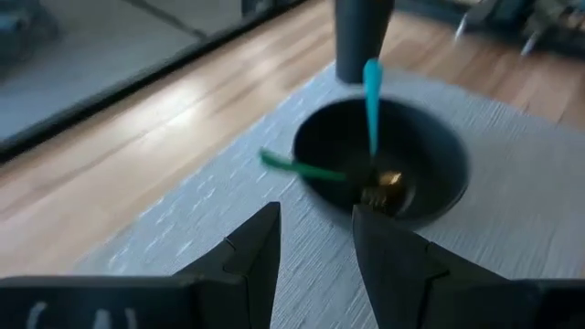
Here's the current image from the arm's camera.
Taking image rows numbered from the top, is the row of the blue utensil seen at (372, 100) minus the row of the green utensil seen at (297, 168) negative or positive? Answer: negative
If this image were displayed normally, would the part of the bowl seen at (439, 174) show up on the left or right half? Answer: right
